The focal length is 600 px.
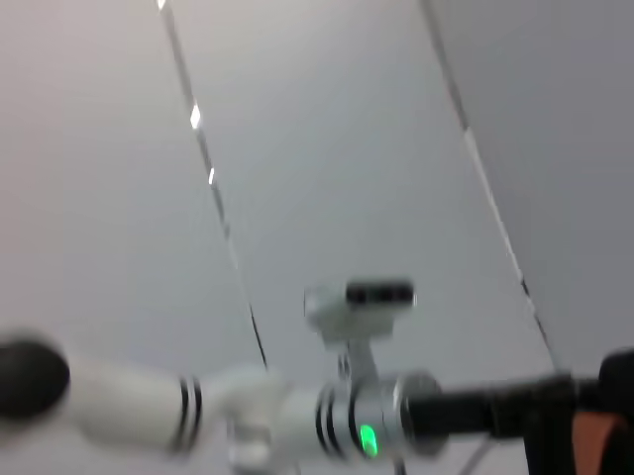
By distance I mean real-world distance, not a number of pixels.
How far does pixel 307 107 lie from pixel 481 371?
1.562ft

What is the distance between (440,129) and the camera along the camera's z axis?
3.128 feet

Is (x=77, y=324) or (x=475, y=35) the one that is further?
(x=475, y=35)

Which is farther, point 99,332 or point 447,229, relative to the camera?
point 447,229

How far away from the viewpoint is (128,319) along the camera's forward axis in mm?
821

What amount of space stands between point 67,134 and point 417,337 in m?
0.580

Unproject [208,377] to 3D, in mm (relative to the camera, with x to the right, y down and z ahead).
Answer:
(-157, 190, 823)

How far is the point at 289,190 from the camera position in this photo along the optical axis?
89.3 centimetres

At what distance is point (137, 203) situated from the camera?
852mm

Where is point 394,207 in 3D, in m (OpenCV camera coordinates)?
(0.109, -0.048, 0.916)

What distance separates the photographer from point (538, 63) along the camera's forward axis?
2.658 feet

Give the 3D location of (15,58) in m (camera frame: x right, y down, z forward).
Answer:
(-0.437, -0.256, 0.859)

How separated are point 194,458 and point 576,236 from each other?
59.1 cm

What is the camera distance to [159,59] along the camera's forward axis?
2.935ft

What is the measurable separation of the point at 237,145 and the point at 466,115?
37.1 cm

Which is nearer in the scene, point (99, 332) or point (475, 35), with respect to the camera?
point (99, 332)

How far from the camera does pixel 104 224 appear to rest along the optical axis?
83.9 centimetres

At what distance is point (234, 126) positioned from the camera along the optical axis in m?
0.898

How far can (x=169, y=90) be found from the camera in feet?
2.918

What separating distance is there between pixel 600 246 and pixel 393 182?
0.998 feet

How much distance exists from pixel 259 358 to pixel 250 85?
0.408 meters
